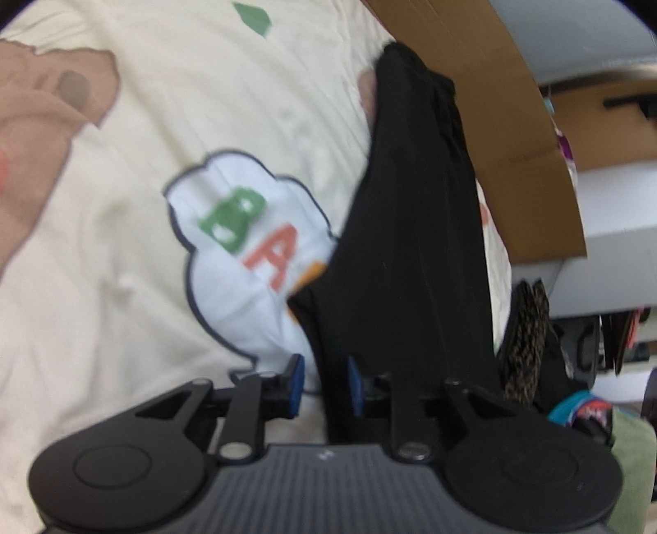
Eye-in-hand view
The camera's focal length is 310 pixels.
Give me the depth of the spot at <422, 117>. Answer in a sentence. The camera sees the spot at <422, 117> at a depth of 31.9 centimetres.
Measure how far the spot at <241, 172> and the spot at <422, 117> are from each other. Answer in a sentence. The distance separating the spot at <241, 172> and the spot at <422, 117> is roughly 27.7 centimetres.
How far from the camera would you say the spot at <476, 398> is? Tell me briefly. The depth at the spot at <476, 398> is 8.6 centimetres.
